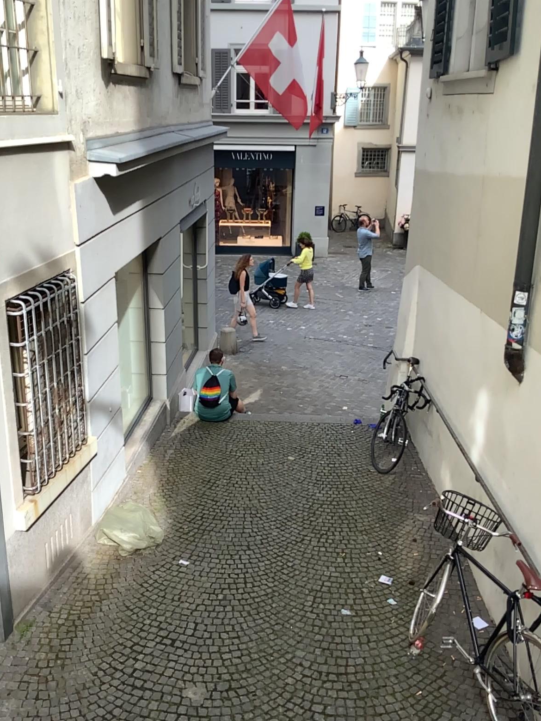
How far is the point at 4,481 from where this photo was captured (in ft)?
14.7

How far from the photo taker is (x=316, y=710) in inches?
168

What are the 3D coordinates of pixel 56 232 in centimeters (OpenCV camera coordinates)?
(-144, -86, 492)

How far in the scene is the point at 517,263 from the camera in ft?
15.2

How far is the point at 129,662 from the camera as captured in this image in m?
4.66

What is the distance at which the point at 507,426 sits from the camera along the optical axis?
4.84 metres

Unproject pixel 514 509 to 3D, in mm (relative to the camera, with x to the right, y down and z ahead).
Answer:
(1536, 937, 4672)

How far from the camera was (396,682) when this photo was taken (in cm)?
453

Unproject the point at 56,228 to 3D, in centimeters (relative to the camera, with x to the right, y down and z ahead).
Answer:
(-144, -89, 491)

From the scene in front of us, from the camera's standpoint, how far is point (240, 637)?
491cm

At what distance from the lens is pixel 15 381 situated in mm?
4541

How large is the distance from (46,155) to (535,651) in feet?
13.7

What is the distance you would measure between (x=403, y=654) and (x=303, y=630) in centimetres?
68

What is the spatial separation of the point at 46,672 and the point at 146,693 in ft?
2.21

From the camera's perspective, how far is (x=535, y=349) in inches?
181
